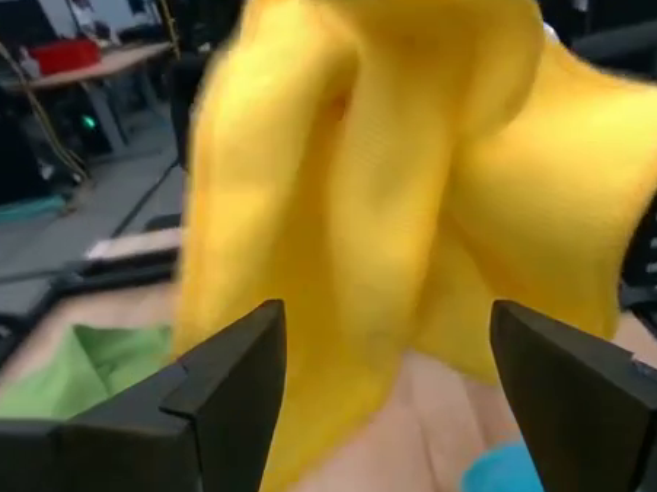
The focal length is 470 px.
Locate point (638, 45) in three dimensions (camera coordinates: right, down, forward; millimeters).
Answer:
(1727, -1117, 2535)

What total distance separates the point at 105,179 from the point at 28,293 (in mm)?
1847

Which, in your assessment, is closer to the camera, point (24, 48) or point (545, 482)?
point (545, 482)

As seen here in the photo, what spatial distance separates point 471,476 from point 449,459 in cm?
5.6

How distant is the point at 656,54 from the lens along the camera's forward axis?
2561mm

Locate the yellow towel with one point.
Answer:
[418,200]

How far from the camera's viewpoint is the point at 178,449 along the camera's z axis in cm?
5.4

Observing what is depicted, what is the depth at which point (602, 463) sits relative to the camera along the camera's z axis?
67 mm

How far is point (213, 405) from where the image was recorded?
2.54 inches

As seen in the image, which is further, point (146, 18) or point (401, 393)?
point (146, 18)

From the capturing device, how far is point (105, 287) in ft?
2.377

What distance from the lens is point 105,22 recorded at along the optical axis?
4.798 meters

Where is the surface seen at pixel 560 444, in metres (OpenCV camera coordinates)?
(0.039, 0.034, 0.078)

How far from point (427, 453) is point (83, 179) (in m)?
4.709

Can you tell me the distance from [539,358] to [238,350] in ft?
0.176

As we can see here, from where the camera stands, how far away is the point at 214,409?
65 mm

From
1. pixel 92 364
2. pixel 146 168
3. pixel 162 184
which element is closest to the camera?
pixel 92 364

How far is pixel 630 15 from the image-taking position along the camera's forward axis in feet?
8.185
